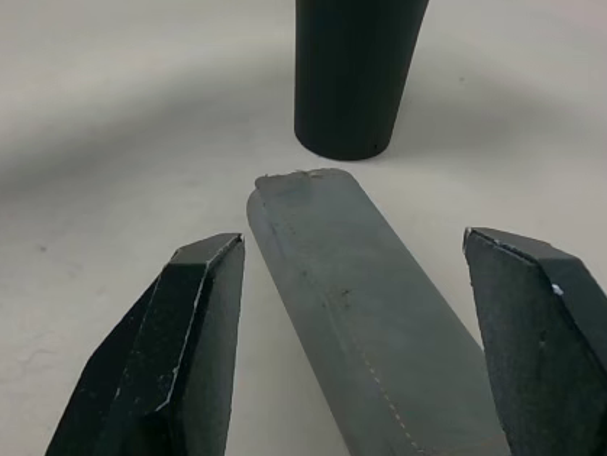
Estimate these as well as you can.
Q: What's the z-distance of the surface at 522,430 from the camera in m?
A: 0.082
Q: Tell me the distance between the camera and the surface at 147,403. Give it in m.
A: 0.062
Q: The surface at 34,419 vs the surface at 94,159: is the first one nearer the camera? Yes or no?
A: Yes
Q: What distance is the surface at 588,288 from the camera at in m?
A: 0.074
Q: Which has more distance from the camera: the surface at 22,151 or the surface at 451,355?
A: surface at 22,151
